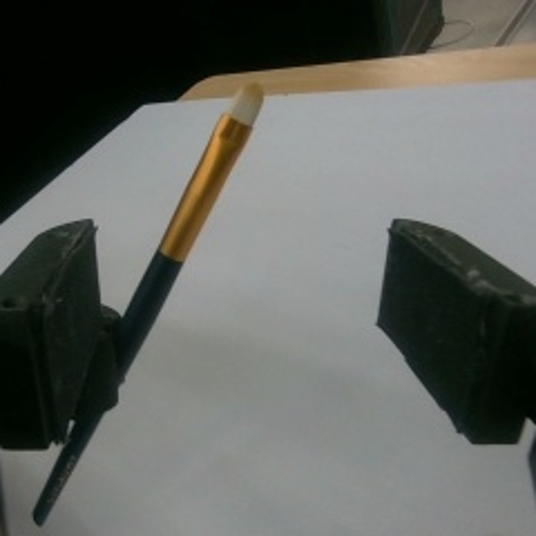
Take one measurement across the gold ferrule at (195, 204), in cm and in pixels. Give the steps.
True span: about 3.5 cm
Edges: (170, 255), (237, 121)
Apparent span = sqrt((237 - 170)^2 + (255 - 121)^2) = 150 px
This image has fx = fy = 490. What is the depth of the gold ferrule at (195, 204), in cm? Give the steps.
Depth = focal length * true span / apparent span = 490 * 3.5 / 150 = 11.4 cm
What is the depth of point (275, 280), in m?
0.274
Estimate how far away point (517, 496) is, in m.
0.155
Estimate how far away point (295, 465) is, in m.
0.191
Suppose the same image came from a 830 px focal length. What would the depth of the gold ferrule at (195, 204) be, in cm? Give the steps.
Depth = focal length * true span / apparent span = 830 * 3.5 / 150 = 19.4 cm
